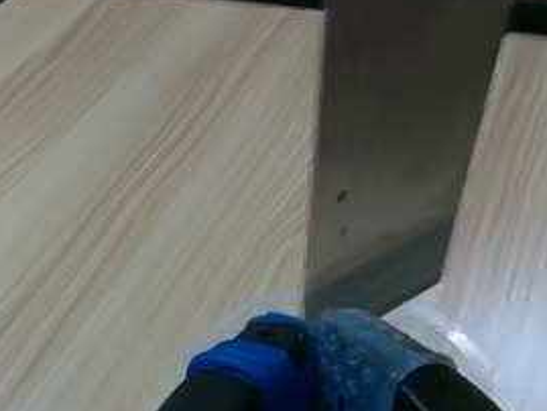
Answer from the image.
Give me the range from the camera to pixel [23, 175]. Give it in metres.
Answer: Depth: 0.469 m.
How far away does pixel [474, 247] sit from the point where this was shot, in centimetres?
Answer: Close to 40.5 cm.
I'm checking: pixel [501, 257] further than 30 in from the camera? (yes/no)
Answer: No
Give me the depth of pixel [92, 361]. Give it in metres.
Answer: Maybe 0.350 m.
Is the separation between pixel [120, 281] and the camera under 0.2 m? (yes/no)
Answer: No
